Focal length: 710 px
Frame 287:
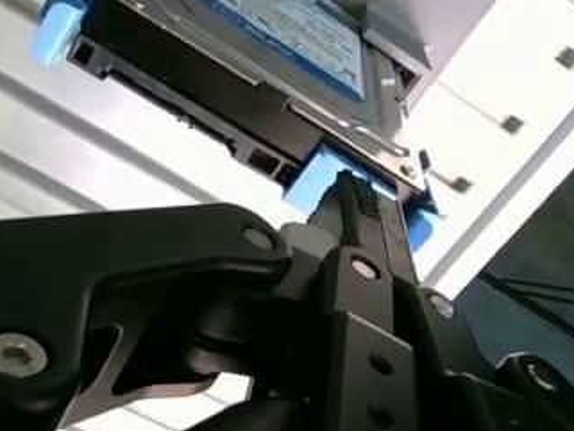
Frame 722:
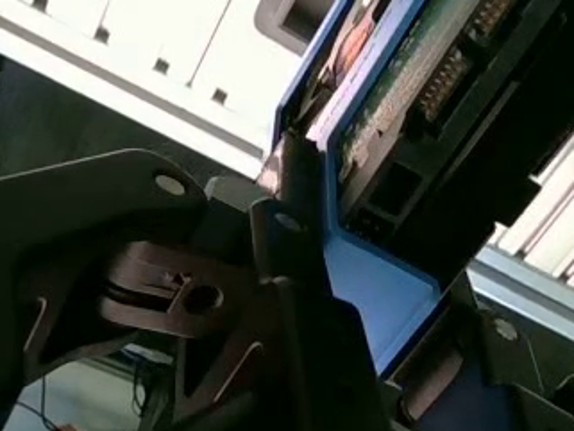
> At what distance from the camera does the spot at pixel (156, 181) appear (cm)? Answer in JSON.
{"value_cm": 11.1}
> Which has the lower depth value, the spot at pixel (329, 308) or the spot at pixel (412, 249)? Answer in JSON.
{"value": "spot at pixel (329, 308)"}
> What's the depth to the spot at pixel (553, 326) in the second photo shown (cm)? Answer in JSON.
{"value_cm": 52.7}
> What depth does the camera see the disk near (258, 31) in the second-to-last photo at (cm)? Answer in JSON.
{"value_cm": 21.9}
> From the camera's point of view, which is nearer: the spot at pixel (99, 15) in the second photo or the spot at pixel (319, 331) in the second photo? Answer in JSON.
{"value": "spot at pixel (319, 331) in the second photo"}
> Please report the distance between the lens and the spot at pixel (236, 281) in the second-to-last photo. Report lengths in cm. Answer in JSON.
{"value_cm": 10.7}
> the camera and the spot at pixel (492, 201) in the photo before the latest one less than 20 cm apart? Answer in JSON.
{"value": false}
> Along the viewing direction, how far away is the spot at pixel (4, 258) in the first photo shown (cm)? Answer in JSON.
{"value_cm": 8.6}
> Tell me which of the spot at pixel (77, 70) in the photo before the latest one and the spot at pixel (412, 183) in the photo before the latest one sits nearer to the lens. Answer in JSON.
{"value": "spot at pixel (412, 183) in the photo before the latest one"}
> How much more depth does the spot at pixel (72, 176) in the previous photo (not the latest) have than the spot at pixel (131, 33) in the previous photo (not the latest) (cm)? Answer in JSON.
{"value_cm": 19.3}
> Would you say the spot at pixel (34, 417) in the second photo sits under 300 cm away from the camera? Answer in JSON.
{"value": true}
